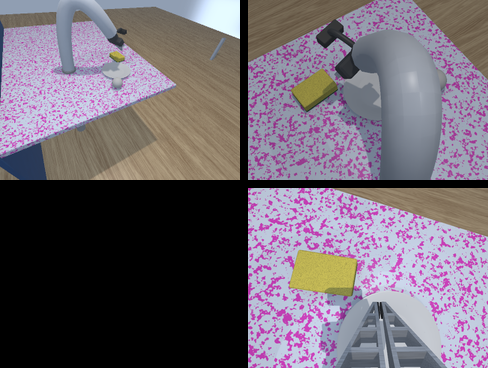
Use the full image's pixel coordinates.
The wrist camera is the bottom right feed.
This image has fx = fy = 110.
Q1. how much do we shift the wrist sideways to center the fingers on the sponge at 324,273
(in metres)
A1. 0.091 m to the left.

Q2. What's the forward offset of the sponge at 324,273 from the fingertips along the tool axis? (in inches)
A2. Approximately 3.7 in.

